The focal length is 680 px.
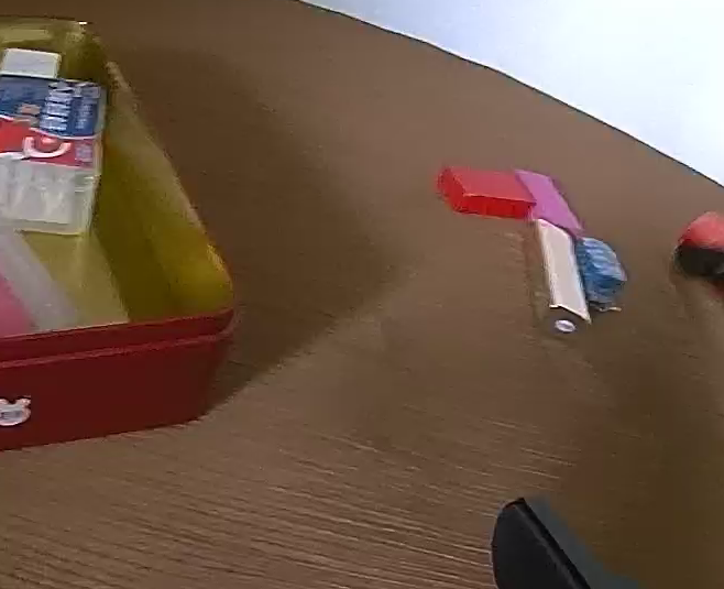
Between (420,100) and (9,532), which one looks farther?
(420,100)

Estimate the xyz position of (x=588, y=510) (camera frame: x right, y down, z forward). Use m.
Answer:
(0.111, 0.099, 0.300)

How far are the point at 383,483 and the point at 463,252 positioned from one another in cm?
17.7

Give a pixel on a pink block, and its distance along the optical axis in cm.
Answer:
[546,202], 46.0 cm

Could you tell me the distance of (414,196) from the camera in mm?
425

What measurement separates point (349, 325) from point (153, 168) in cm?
11.5

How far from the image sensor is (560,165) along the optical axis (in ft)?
1.80

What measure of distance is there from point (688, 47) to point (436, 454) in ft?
1.81

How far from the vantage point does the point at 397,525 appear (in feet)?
0.83

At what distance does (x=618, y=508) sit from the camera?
309mm

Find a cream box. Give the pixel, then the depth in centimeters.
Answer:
(558, 275), 39.8 centimeters

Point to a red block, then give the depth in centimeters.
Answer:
[479, 191], 43.4 centimeters

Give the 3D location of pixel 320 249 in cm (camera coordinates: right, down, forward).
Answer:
(-2.1, -2.3, 35.2)

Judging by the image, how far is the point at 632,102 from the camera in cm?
65.8

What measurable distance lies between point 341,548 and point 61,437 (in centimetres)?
10.8

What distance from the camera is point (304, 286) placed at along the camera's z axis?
327mm

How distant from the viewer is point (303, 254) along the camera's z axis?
344 mm

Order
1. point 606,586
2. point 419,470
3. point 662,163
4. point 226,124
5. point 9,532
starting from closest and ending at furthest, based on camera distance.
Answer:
point 606,586 < point 9,532 < point 419,470 < point 226,124 < point 662,163

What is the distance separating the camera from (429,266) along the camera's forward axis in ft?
1.24

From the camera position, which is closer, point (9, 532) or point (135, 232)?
point (9, 532)
